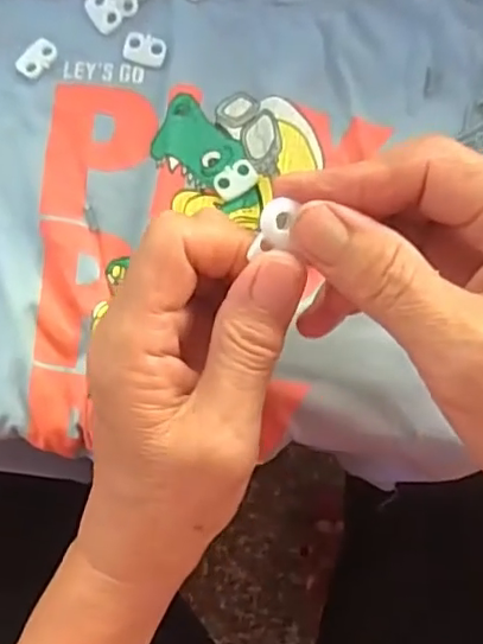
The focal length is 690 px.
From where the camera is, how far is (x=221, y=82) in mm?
309

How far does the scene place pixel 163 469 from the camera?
0.210 m

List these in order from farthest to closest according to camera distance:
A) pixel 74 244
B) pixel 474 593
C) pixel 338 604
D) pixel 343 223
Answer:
pixel 338 604 → pixel 474 593 → pixel 74 244 → pixel 343 223

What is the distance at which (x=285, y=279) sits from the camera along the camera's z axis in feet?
0.691

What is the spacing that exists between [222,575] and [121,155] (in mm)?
596

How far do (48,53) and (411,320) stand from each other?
0.213 metres

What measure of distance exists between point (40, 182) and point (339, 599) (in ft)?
1.015

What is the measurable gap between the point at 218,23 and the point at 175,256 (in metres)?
0.157

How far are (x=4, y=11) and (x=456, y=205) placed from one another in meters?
0.230

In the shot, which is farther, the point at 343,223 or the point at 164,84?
the point at 164,84

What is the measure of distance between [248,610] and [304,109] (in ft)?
2.064

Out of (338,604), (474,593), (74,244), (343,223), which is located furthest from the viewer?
(338,604)

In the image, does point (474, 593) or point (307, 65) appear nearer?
point (307, 65)

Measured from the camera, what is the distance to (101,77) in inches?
12.26

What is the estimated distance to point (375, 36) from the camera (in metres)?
0.314

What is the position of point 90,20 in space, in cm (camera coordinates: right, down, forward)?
(-6.7, -13.4, 31.4)

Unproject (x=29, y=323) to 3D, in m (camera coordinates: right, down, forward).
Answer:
(-0.087, 0.001, 0.281)

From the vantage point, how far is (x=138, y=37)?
312 millimetres

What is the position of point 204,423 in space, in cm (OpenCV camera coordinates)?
(-1.1, 3.2, 20.9)

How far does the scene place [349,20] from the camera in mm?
315

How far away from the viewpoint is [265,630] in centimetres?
76.5

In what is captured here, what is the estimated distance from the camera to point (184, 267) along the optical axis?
210 millimetres

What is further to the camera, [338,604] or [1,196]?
[338,604]
